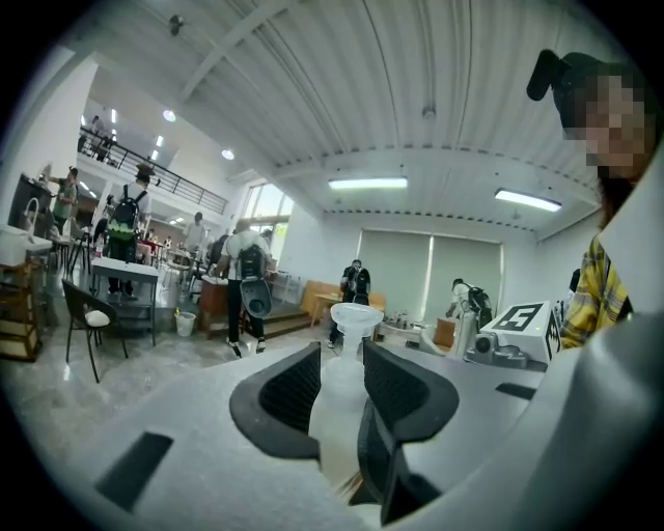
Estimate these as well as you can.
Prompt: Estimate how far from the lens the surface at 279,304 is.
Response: 3.610 m

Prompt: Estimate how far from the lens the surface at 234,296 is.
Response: 1.641 m

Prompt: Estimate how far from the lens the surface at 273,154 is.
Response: 2.210 m

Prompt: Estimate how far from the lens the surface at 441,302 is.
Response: 3.167 m

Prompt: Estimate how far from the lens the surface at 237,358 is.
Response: 1.447 m

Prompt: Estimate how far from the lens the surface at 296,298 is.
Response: 4.163 m

